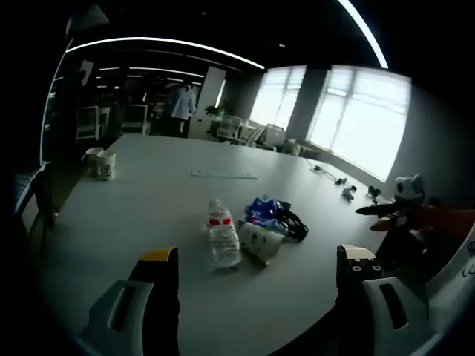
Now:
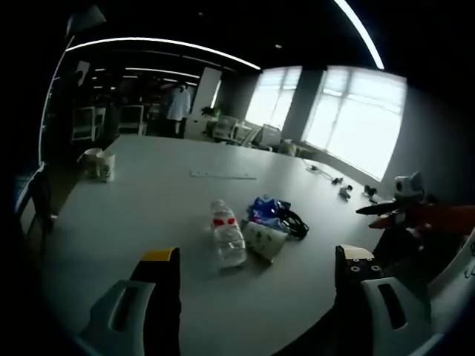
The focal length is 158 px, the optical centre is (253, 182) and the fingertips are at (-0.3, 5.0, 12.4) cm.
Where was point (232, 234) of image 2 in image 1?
[227, 235]
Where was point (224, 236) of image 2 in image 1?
[219, 236]
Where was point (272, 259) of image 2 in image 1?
[267, 260]
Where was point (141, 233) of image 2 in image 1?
[139, 232]
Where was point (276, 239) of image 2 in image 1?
[272, 241]
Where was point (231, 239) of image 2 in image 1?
[225, 239]
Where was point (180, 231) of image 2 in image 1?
[179, 231]
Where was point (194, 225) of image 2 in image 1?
[193, 224]
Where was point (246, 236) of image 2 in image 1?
[241, 237]
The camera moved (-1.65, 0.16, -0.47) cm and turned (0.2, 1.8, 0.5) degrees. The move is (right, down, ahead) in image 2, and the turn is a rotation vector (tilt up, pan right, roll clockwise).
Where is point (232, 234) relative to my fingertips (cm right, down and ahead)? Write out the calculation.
Match in image 1: (227, 235)
Lens distortion: small
Without the rotation = (227, 235) rotated by (-0.2, -1.8, -0.5) degrees = (222, 236)
Shift in x = 222 - 232 = -10 px
Pixels from centre = 222 - 253 = -31 px
Depth = (focal length · move right - pixels from centre · move ahead) / shift = (158 · (-1.65) - (-31) · (-0.47)) / (-10) = (-260.7 - 14.57) / (-10) = -275.27 / (-10) = 27.5 cm
Right of the camera ≈ -3.9 cm
Down from the camera ≈ 9.5 cm
Offset = (right, down, depth) - fingertips = (-3.9, 9.5, 27.5) - (-0.3, 5.0, 12.4) = (-3.6, 4.5, 15.1) cm
Between the fingers? no
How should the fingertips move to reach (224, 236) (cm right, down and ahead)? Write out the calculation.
Match in image 1: (219, 236)
Lens distortion: small
Without the rotation = (219, 236) rotated by (-0.2, -1.8, -0.5) degrees = (214, 237)
Shift in x = 214 - 224 = -10 px
Pixels from centre = 214 - 253 = -39 px
Depth = (focal length · move right - pixels from centre · move ahead) / shift = (158 · (-1.65) - (-39) · (-0.47)) / (-10) = (-260.7 - 18.33) / (-10) = -279.03 / (-10) = 27.9 cm
Right of the camera ≈ -5.5 cm
Down from the camera ≈ 10.0 cm
Offset = (right, down, depth) - fingertips = (-5.5, 10.0, 27.9) - (-0.3, 5.0, 12.4) = (-5.2, 5.0, 15.5) cm
Between the fingers? no
